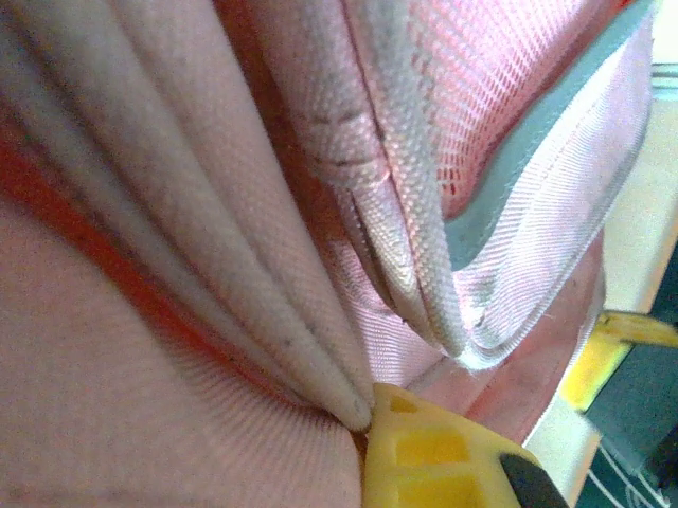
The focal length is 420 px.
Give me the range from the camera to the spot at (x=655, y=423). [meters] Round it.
0.16
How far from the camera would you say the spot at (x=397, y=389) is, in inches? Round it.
3
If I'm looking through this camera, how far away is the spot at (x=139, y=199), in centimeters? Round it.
6
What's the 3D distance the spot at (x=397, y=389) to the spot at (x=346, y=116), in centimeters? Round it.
5
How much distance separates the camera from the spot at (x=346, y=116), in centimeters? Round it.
6
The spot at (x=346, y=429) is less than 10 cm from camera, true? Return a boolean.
True
